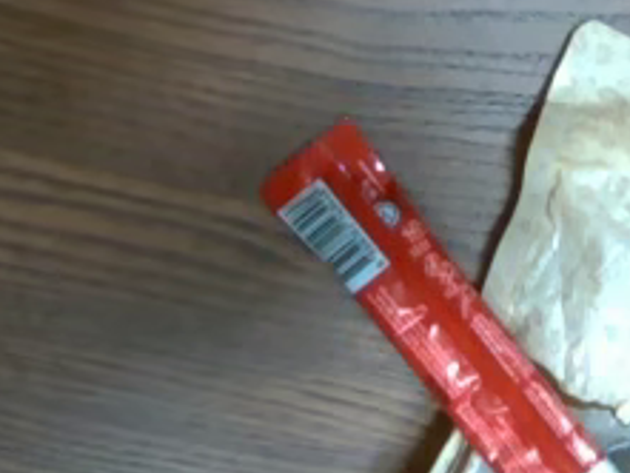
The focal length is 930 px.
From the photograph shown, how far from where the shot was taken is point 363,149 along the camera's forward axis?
0.264 meters

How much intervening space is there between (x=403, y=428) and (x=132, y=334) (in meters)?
0.087

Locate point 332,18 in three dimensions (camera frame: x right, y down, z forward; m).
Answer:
(0.005, -0.061, 0.259)

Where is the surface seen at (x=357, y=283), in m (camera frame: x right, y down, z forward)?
(0.013, 0.013, 0.267)

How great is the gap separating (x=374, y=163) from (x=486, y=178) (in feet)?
0.110

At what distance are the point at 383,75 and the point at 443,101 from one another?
19 millimetres

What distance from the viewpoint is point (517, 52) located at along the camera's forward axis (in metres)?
0.261

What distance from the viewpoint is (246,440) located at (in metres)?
0.290

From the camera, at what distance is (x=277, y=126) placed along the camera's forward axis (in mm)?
267

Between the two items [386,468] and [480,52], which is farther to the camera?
[386,468]

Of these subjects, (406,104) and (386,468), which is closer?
(406,104)

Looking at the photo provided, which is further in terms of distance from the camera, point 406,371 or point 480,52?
point 406,371

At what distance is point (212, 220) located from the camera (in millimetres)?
274

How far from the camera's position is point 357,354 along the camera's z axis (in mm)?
283

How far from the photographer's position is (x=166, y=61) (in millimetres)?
263

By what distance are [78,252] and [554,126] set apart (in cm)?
14.1

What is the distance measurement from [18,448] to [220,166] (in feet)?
0.349

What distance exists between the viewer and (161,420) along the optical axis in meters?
0.289

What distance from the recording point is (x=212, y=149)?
0.269 m

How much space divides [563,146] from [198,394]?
13.1 centimetres

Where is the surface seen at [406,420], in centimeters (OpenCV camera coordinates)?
(2.9, 5.7, 28.9)
